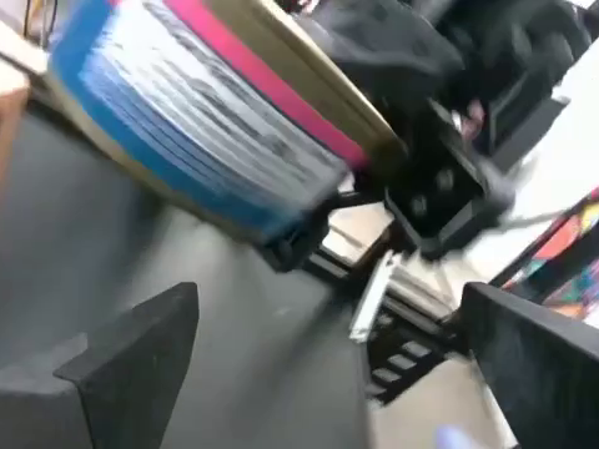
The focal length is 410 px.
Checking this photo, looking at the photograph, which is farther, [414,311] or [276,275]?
[414,311]

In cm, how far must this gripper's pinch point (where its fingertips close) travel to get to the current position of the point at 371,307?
53.9

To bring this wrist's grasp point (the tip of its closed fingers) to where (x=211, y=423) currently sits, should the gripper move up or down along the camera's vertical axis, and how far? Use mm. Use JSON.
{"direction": "down", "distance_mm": 161}

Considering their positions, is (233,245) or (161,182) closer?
(161,182)

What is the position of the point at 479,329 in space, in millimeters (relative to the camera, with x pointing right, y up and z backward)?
(44, -26, -98)

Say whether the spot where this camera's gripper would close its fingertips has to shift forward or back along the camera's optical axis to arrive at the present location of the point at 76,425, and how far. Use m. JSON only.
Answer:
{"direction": "back", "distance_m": 0.053}

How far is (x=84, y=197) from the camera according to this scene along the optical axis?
489 millimetres

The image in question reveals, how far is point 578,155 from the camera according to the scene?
3.29 meters

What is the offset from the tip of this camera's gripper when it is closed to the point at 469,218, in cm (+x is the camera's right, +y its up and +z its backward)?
(7.0, 2.3, -7.8)

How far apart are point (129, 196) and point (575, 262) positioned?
0.56 metres

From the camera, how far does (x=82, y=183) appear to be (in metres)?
0.51

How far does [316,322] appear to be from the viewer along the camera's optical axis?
0.58 m

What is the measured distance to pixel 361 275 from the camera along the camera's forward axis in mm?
679

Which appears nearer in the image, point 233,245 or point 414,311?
point 233,245

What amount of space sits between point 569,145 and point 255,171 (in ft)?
13.04

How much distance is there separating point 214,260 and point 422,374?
1.545ft

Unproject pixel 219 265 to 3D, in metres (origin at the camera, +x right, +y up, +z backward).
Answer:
(-0.108, -0.055, -0.544)

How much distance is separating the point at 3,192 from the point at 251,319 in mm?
307

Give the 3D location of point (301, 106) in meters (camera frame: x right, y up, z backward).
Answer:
(0.001, 0.033, -0.115)

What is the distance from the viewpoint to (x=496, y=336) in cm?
9.1

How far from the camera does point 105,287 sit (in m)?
0.41

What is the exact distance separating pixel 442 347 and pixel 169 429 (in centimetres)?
54.3

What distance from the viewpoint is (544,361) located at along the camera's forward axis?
0.08 metres

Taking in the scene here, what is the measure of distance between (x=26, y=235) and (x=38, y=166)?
12.2 cm

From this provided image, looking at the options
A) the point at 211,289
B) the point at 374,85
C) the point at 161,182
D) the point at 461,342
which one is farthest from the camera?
the point at 461,342

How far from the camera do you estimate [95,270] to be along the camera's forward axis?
1.374 feet

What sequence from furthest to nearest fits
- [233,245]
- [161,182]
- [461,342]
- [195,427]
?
[461,342] → [233,245] → [195,427] → [161,182]
